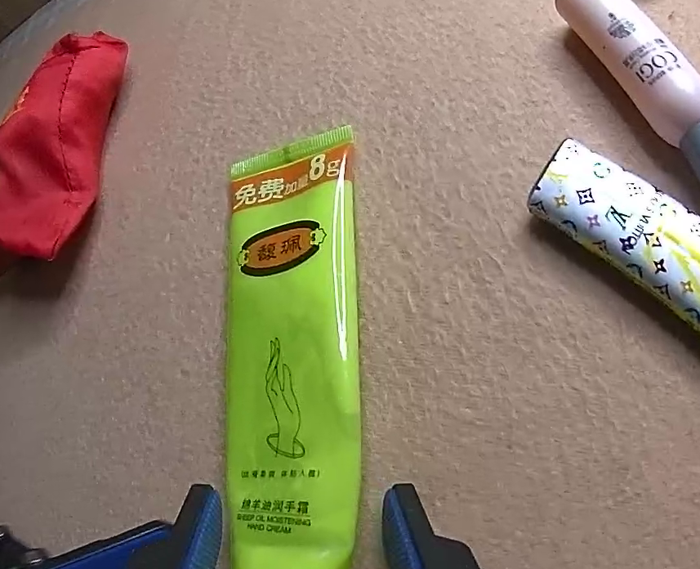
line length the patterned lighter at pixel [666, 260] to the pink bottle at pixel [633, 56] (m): 0.053
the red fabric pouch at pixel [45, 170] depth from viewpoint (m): 0.189
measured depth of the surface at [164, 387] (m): 0.167
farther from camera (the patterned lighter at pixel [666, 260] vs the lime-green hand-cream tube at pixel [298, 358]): lime-green hand-cream tube
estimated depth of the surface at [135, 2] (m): 0.256
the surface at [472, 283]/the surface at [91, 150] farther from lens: surface at [91, 150]
